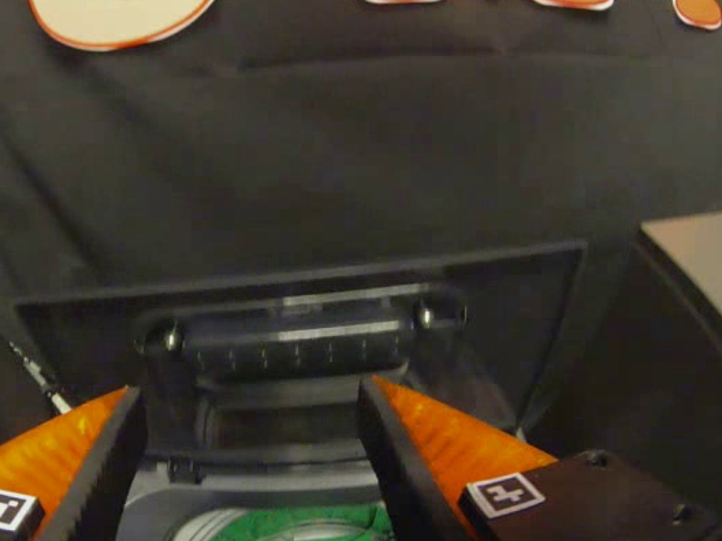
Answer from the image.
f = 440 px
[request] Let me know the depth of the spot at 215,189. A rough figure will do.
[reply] 55 centimeters.
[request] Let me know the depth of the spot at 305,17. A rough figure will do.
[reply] 41 centimeters.
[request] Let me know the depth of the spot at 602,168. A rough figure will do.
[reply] 57 centimeters.
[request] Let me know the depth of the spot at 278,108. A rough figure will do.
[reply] 49 centimeters.
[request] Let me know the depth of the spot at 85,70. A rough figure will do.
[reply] 42 centimeters.
